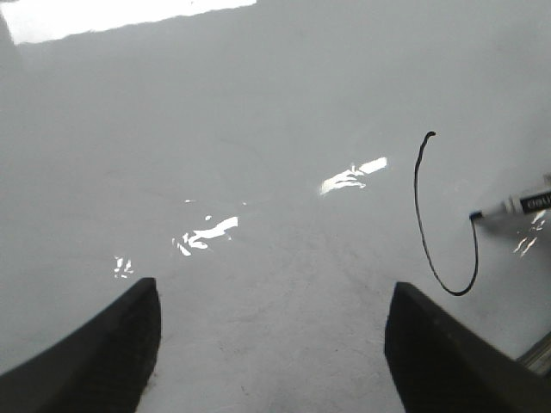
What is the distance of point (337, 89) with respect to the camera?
23.5 cm

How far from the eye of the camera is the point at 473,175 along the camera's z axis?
10.77 inches

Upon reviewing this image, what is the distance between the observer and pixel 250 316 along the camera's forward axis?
0.205 metres

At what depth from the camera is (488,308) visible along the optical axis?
0.888ft

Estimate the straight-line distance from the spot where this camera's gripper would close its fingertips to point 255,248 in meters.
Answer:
0.093

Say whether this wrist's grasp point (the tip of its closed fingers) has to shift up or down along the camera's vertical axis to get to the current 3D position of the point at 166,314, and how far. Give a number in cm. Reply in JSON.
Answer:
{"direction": "down", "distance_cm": 2.3}

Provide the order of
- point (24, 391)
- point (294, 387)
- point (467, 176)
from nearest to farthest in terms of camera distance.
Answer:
point (24, 391) → point (294, 387) → point (467, 176)

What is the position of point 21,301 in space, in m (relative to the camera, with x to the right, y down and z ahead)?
(-0.099, 0.044, 0.167)

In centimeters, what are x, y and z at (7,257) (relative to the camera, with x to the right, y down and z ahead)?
(-10.4, 2.6, 16.6)

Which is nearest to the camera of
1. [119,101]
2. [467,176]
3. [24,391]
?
[24,391]

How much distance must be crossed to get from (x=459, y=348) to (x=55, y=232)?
0.154 metres

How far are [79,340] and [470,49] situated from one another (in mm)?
284

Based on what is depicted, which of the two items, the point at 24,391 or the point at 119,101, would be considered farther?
the point at 119,101

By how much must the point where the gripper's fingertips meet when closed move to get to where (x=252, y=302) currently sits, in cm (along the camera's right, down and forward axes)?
(-1.1, 2.2, 8.9)

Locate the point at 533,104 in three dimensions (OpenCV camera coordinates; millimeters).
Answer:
(181, -60, 302)

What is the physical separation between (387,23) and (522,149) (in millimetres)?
132

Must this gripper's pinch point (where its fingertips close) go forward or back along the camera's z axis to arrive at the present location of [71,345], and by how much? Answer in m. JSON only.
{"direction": "back", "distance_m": 0.039}

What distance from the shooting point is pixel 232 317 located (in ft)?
0.660

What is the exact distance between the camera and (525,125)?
297 millimetres

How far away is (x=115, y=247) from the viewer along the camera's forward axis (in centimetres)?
18.2

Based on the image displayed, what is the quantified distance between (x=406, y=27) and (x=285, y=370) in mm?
206

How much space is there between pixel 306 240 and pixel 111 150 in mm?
104

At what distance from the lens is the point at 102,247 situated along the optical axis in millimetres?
180

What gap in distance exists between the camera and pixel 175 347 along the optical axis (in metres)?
0.190

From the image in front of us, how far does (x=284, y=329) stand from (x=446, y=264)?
0.113 m

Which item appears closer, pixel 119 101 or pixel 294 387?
pixel 119 101

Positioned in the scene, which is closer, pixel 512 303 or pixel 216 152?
pixel 216 152
